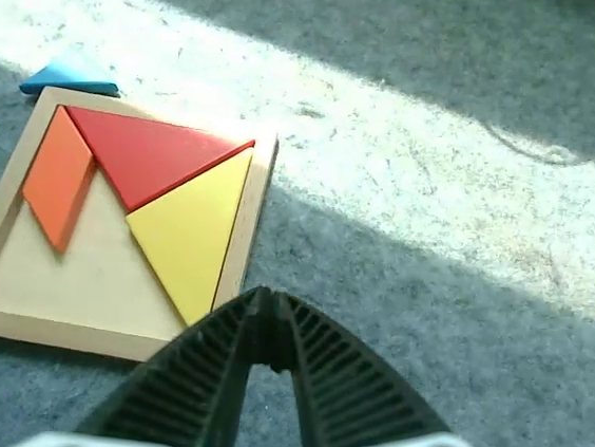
Order the surface at (413, 302) and the surface at (571, 31) by distance to the camera: which is closest?
Answer:
That's the surface at (413, 302).
Order the surface at (516, 426) and the surface at (133, 140) by distance to the camera: which is closest?
Answer:
That's the surface at (516, 426).
Order the surface at (590, 47) and the surface at (50, 120) by distance to the camera: which is closest?
Answer:
That's the surface at (50, 120).
Kindly provide the distance between the surface at (307, 200) and the surface at (571, 31). In inches, please.
Answer:
approx 7.7in
Estimate the camera's range to the surface at (307, 200). In inches, please.
Answer:
Approximately 9.2in.
I need the actual distance from the surface at (133, 140) to the surface at (413, 302), not the on-screen one. In inches, please.
Answer:
About 6.0in.
What distance is there between the surface at (516, 426) and the surface at (590, 47), in inches?
Answer:
About 8.7in, straight-line.
